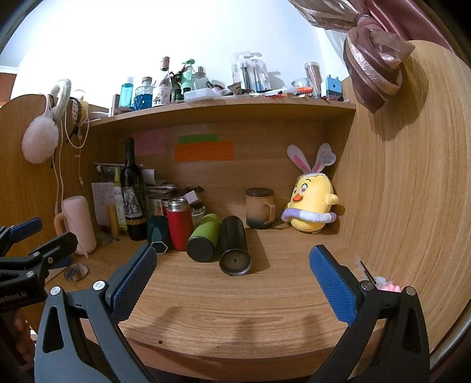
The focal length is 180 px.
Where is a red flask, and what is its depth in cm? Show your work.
Location: (180, 224)
Edges: (168, 225), (192, 223)
Apparent size = √((192 - 168)² + (225 - 223)²) = 24 px
Real size ≈ 5.9 cm
Distance = focal length · real size / apparent size = 180 · 5.9 / 24 = 44.2 cm
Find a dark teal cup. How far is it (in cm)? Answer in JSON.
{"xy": [157, 234], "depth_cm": 41.2}
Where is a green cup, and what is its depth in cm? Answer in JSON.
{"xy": [204, 237], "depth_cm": 37.6}
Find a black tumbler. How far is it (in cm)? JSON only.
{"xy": [234, 244], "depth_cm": 34.9}
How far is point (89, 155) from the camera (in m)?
0.446
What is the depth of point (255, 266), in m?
0.367
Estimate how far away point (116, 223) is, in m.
0.490
